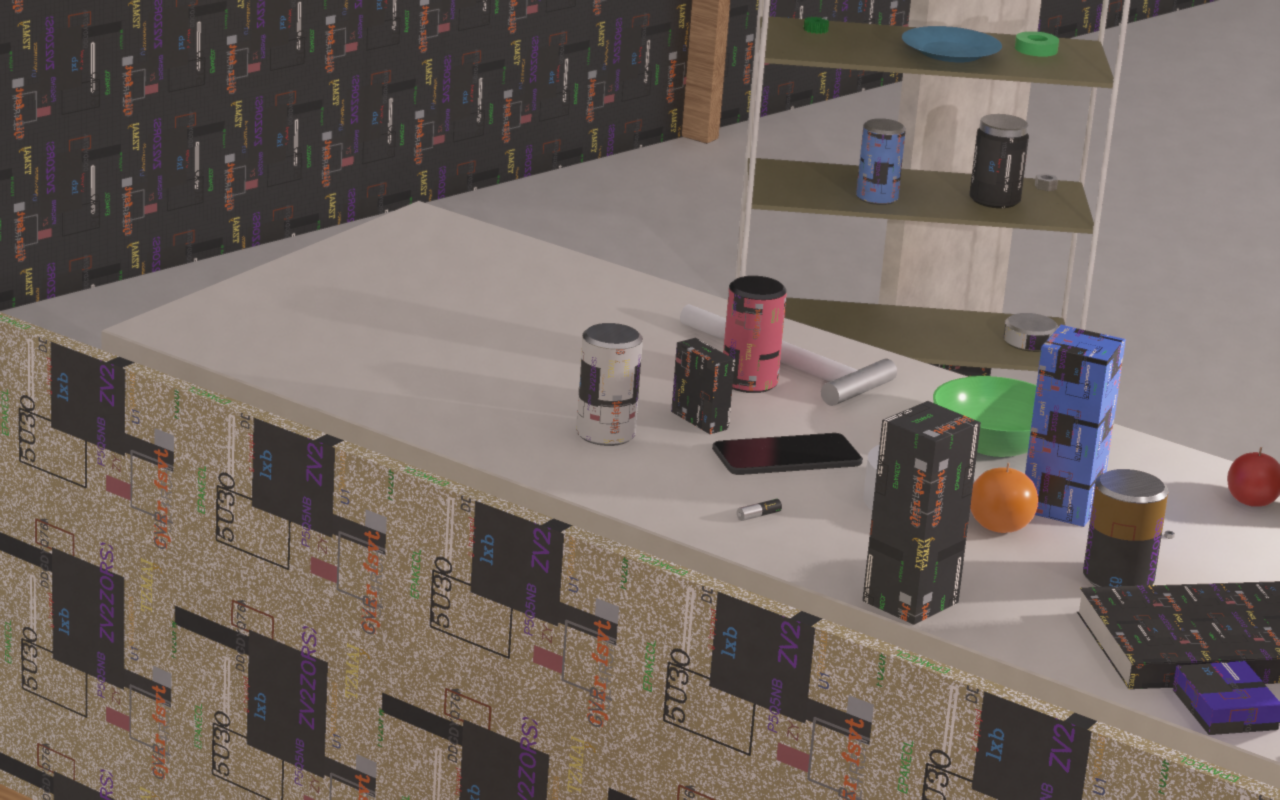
pixel column 610, row 396 camera depth: 3.46 m.
estimated depth of the box at column 920, row 511: 3.11 m.
the can at column 1125, row 529 distance from lens: 3.22 m.
camera depth of the phone at column 787, row 453: 3.49 m.
viewer distance to pixel column 819, row 357: 3.70 m.
Distance (the phone at column 787, row 453, the box at column 920, row 511): 0.40 m.
